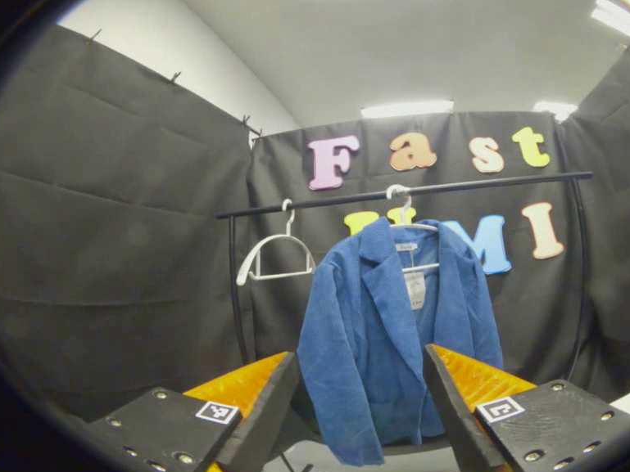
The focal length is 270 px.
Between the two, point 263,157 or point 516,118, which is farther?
point 263,157

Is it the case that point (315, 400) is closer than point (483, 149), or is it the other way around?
point (315, 400)

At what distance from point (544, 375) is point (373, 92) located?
128.84 inches

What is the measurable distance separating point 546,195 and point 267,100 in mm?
2701

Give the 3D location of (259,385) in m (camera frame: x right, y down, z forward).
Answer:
(-0.033, 0.088, 0.114)

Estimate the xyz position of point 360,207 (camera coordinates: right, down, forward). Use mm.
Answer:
(217, -155, 1226)

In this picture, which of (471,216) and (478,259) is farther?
(471,216)

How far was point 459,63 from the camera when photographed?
5.897 feet

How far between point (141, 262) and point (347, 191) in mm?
1020

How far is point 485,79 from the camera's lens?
1883mm

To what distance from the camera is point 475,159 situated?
1063 millimetres

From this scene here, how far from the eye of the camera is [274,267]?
125.3 centimetres

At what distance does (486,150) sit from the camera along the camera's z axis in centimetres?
104.1

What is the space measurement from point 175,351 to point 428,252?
3.289 feet

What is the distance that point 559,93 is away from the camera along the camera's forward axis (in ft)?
5.000

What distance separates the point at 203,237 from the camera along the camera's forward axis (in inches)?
44.11

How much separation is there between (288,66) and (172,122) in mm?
1884

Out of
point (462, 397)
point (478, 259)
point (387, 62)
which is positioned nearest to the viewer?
point (462, 397)

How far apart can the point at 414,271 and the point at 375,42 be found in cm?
253.5

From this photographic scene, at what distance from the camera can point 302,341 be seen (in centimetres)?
45.8

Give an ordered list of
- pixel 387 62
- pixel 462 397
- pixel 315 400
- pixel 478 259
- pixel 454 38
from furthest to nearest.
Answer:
pixel 387 62 → pixel 454 38 → pixel 478 259 → pixel 315 400 → pixel 462 397

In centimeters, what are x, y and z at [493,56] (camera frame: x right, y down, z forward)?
(167.5, -202.3, 152.2)

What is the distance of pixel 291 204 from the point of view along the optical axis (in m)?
0.639
